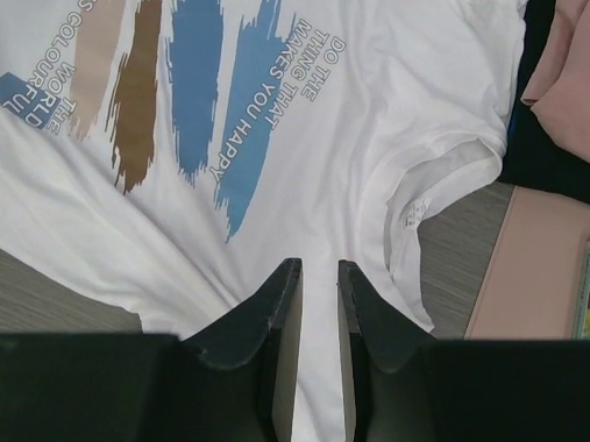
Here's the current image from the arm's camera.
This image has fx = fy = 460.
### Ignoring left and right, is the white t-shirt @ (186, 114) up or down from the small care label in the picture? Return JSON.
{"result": "up"}

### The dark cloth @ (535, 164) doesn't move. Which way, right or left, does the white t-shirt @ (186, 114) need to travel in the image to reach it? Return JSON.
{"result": "right"}

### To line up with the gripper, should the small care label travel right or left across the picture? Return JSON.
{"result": "left"}

